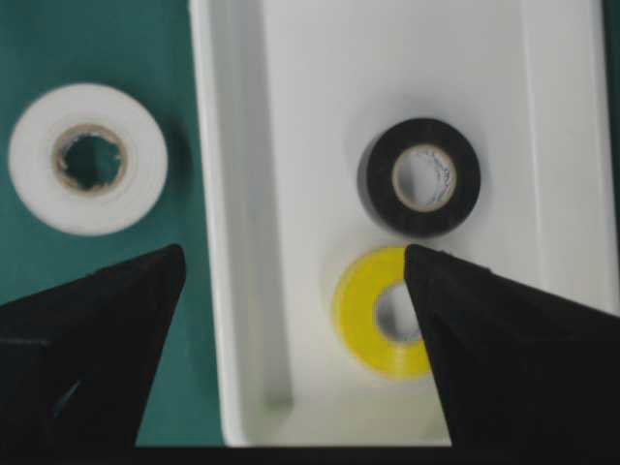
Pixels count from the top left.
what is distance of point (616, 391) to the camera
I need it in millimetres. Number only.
78
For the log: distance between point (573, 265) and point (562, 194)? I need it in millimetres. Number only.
43
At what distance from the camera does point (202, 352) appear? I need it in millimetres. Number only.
344
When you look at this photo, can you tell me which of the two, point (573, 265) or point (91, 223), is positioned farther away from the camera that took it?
point (573, 265)
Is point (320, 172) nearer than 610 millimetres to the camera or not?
Yes
